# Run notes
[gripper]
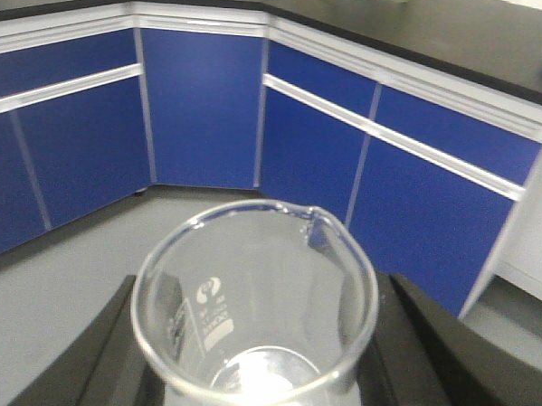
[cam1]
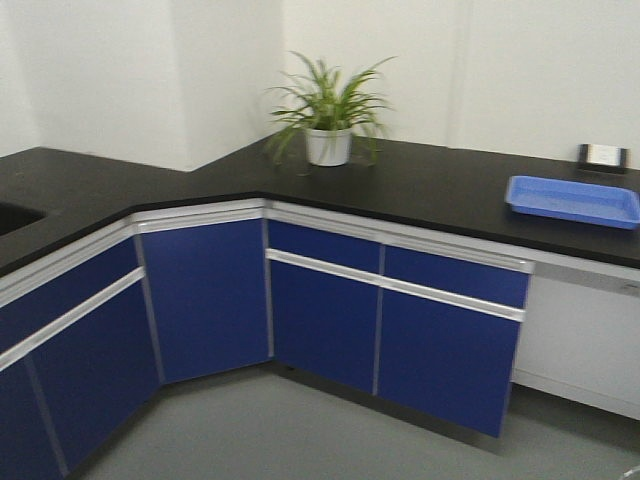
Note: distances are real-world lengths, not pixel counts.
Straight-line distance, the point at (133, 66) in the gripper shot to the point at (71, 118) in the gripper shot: 0.24 m.
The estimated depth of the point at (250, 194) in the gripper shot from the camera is 1.73 m.
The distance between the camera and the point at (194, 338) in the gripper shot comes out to 0.12 m.
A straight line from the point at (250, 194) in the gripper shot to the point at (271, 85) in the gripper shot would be 0.49 m long.
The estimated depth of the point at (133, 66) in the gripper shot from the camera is 1.34 m.
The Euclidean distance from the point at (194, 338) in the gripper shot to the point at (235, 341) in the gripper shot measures 0.02 m.
